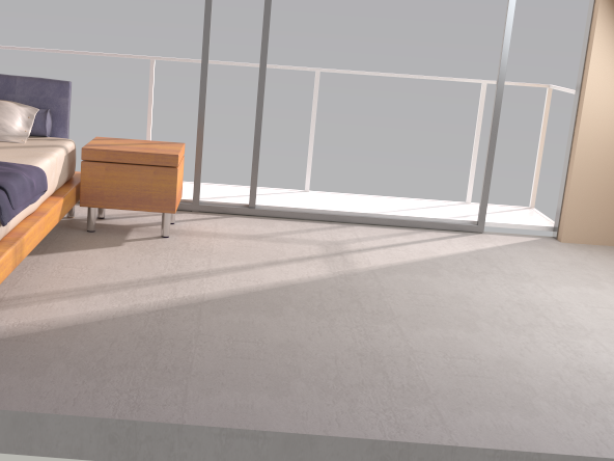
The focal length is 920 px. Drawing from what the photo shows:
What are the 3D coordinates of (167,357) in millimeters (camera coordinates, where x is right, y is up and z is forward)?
(-605, -552, 3951)

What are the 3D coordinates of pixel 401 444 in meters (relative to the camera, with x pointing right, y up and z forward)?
(0.34, -0.78, 3.39)

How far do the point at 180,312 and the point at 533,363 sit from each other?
5.56ft

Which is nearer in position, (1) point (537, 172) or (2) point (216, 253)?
(2) point (216, 253)

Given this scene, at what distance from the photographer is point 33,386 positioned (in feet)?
11.5

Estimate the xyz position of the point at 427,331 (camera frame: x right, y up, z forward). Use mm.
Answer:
(596, -503, 4650)

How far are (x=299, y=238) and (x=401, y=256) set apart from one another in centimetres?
73

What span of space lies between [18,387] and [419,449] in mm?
1540

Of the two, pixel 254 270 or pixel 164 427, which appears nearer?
pixel 164 427

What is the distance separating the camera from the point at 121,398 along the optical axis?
11.5ft

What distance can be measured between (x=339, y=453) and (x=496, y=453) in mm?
567

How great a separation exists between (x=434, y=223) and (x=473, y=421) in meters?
3.45

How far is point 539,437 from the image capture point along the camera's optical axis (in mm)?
3555

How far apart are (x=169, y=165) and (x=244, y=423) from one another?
278 cm

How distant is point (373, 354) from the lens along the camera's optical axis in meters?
4.25

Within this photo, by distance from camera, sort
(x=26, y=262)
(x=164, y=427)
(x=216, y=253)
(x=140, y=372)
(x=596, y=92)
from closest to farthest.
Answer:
(x=164, y=427), (x=140, y=372), (x=26, y=262), (x=216, y=253), (x=596, y=92)

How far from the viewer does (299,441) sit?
133 inches

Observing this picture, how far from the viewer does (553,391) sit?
403 cm

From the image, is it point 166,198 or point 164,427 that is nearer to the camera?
point 164,427

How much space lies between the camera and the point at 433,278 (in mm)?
5637

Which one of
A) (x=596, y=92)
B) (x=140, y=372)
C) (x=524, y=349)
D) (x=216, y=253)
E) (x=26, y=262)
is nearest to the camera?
(x=140, y=372)

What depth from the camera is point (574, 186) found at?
22.6 feet

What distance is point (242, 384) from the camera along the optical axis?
375 centimetres
